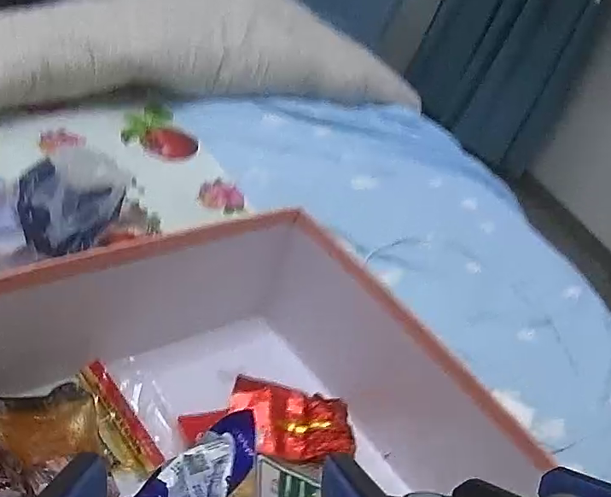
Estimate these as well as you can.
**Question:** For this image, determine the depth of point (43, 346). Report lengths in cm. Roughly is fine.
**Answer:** Depth: 39 centimetres.

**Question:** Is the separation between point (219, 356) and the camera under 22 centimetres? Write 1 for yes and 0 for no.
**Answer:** 0

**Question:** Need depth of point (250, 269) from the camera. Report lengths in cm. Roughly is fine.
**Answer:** It's roughly 50 centimetres from the lens.

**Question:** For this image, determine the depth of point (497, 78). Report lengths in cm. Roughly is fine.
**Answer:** Maybe 229 centimetres.

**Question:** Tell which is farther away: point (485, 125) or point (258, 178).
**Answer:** I'd go with point (485, 125).

